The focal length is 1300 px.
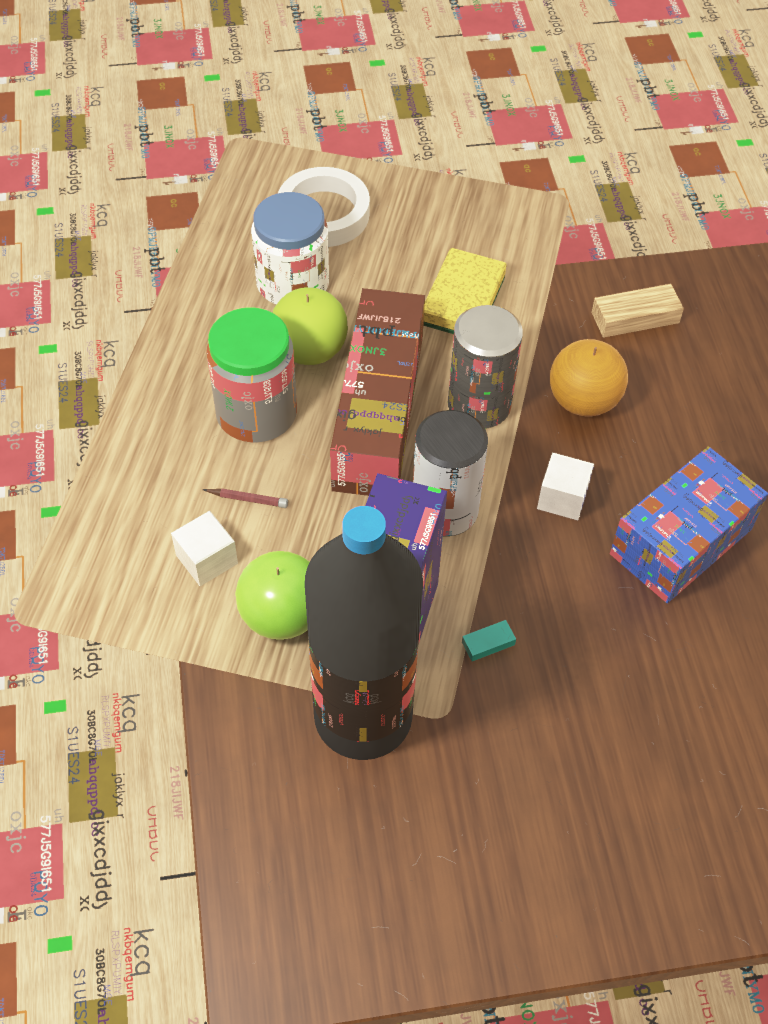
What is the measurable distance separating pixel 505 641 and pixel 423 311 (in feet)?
1.22

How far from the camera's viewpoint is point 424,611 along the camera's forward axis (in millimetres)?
1169

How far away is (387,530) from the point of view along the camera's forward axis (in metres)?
1.07

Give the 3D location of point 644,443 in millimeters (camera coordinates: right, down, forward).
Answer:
(267, -70, 1327)

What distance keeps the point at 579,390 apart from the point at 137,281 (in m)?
1.30

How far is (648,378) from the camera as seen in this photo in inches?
54.11

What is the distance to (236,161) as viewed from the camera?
1.55 meters

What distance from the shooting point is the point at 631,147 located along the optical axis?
102.32 inches

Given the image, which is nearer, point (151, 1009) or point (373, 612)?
point (373, 612)

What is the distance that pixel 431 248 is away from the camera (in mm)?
1475

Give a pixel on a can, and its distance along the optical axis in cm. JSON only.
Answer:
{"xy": [452, 464], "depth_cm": 116.0}

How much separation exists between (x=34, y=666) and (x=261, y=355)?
90.8 cm

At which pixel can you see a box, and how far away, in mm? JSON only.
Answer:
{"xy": [377, 390], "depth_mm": 1270}

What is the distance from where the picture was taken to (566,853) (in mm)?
1089

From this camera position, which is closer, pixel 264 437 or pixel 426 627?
pixel 426 627

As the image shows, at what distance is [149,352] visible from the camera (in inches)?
54.46

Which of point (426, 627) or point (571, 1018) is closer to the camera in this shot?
point (426, 627)

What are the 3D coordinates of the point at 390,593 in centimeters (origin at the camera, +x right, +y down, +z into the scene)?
(0.5, 5.8, 92.9)

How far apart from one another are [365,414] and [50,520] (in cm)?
98.9
